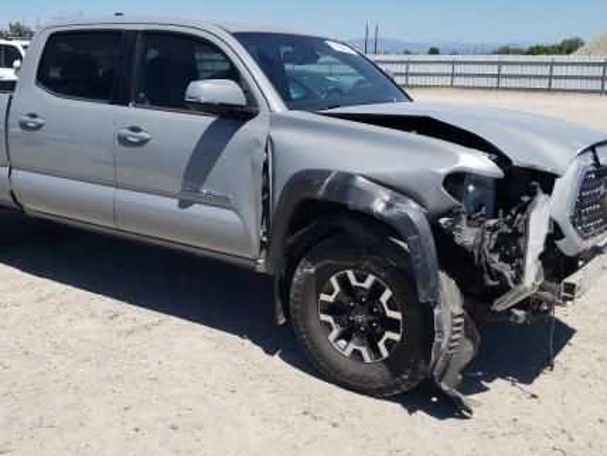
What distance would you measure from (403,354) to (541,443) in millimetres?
760

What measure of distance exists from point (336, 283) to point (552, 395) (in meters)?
1.34

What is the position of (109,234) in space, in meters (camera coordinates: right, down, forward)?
(-1.37, 0.05, 5.04)

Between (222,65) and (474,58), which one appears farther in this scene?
(474,58)

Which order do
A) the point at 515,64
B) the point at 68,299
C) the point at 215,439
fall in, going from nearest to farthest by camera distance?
1. the point at 215,439
2. the point at 68,299
3. the point at 515,64

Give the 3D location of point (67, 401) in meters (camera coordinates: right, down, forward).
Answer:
(-1.25, 0.92, 3.78)

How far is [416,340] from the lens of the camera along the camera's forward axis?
12.3 ft

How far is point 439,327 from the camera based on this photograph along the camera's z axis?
366 centimetres

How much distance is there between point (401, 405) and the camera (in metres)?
3.93

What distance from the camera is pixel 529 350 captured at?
4717 mm

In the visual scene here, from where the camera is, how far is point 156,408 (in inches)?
148

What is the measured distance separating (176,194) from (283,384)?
4.45 ft

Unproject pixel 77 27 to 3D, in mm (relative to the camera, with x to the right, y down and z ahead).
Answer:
(-1645, -1456, 5126)

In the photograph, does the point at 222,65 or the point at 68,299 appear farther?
the point at 68,299

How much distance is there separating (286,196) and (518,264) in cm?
125

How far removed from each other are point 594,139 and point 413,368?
1.70m

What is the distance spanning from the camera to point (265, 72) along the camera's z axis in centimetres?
434

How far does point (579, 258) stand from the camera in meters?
4.19

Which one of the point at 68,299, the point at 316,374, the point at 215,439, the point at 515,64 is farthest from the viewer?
the point at 515,64

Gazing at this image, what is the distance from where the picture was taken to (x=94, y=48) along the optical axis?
5.00 meters

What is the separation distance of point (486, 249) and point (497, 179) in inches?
17.4

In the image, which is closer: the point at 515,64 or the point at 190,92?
the point at 190,92

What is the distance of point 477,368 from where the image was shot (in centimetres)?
442
